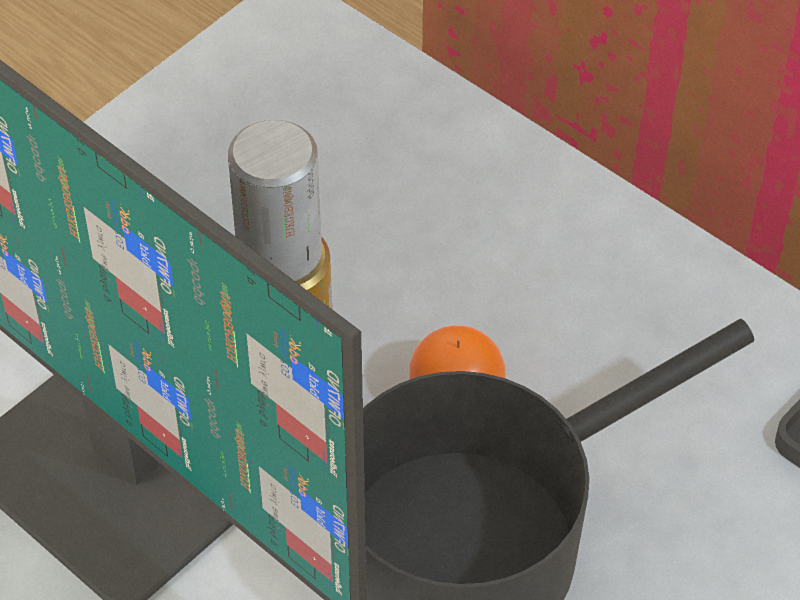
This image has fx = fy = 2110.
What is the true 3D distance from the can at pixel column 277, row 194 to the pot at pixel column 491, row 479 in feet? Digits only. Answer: 1.2
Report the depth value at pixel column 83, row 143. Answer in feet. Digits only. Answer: 4.6
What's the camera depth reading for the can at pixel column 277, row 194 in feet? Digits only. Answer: 5.0
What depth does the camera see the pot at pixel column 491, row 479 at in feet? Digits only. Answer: 5.8
